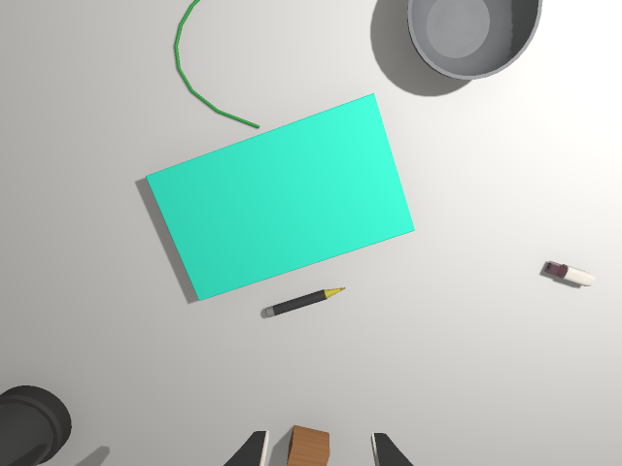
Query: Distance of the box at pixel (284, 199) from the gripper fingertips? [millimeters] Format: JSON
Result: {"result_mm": 231}
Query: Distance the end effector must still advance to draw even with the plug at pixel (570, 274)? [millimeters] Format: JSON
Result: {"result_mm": 225}
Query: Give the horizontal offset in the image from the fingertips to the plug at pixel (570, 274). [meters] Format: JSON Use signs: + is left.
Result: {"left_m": -0.244}
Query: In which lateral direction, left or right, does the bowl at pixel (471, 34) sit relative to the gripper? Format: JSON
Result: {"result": "right"}
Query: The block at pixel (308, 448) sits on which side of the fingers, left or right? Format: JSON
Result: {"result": "left"}
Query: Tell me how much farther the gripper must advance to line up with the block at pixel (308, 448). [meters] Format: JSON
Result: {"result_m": 0.206}
